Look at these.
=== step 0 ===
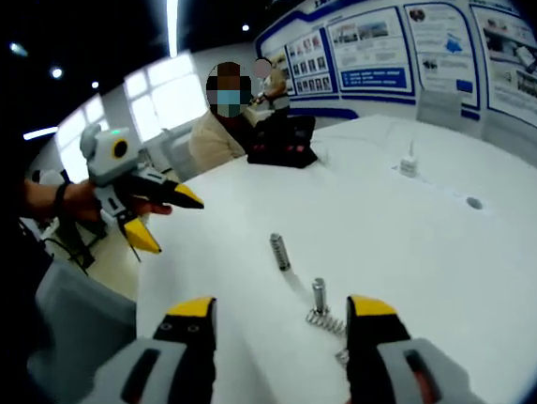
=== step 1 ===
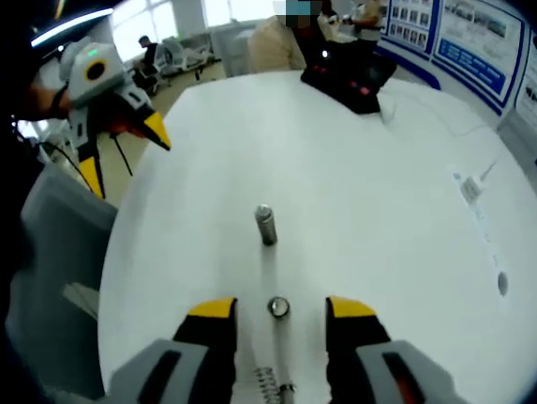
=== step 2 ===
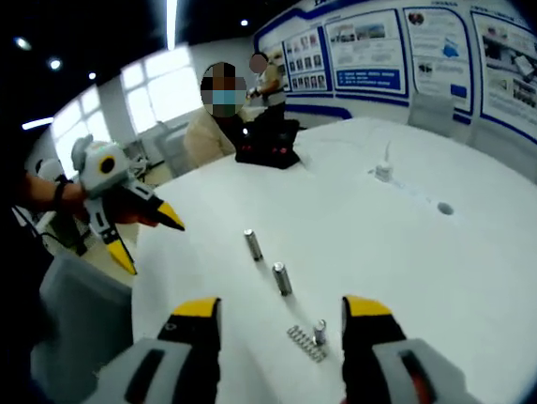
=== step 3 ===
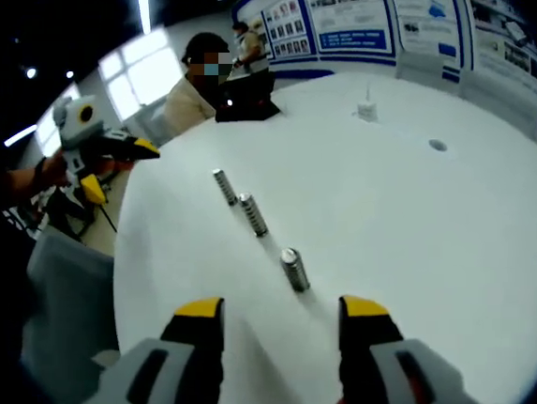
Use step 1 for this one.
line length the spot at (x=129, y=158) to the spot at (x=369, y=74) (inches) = 89.6
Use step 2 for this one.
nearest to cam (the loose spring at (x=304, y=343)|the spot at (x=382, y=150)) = loose spring at (x=304, y=343)
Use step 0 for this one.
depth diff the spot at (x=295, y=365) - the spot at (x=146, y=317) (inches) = -3.0
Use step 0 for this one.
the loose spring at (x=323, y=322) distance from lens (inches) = 6.7
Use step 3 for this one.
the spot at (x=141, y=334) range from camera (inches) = 6.2
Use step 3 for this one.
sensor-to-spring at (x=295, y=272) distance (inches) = 5.4
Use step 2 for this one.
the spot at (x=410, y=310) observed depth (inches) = 6.4
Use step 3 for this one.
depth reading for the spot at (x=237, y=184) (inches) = 12.2
